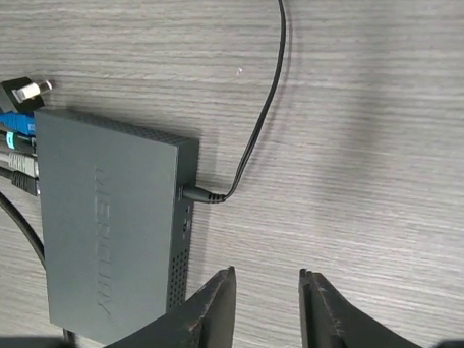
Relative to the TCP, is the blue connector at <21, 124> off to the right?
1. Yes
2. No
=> 2
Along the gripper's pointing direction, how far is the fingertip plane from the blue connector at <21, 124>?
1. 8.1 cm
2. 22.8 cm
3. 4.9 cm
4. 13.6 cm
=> 4
